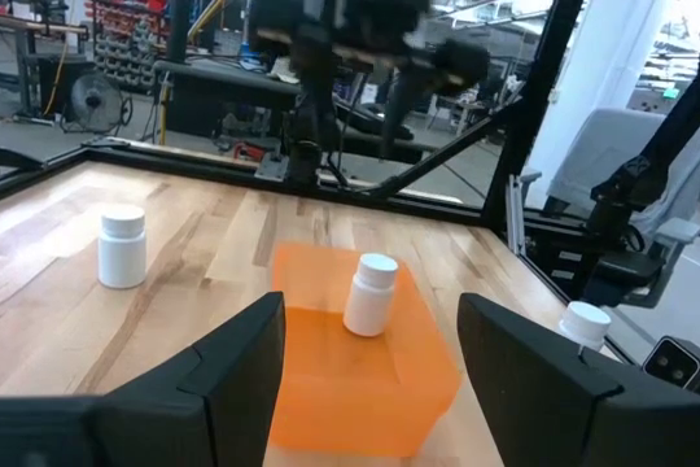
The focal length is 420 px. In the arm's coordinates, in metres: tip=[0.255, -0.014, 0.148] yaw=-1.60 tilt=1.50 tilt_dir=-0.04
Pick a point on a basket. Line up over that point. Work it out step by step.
Basket: at (371, 391)
Going straight down, the gripper lands: below the picture
Gap right in the picture ≈ 0.034 m
Gap up in the picture ≈ 0.096 m
Picture right, in the arm's axes = (cos(yaw), sin(yaw)) = (cos(-1.60), sin(-1.60)) = (-0.029, -1.000)
Picture up, in the arm's axes = (-sin(yaw), cos(yaw)) = (1.000, -0.029)
Move = gap right · picture right + gap up · picture up = 0.034 · (-0.029, -1.000) + 0.096 · (1.000, -0.029) = (0.095, -0.037) m
Goal = tip + move = (0.255, -0.014) + (0.095, -0.037) = (0.350, -0.051) m
Length of the move = √(0.095² + (-0.037)²) = 0.102 m
Lined up before the move (within 0.02 m)? 0.102 ≥ 0.02, so no
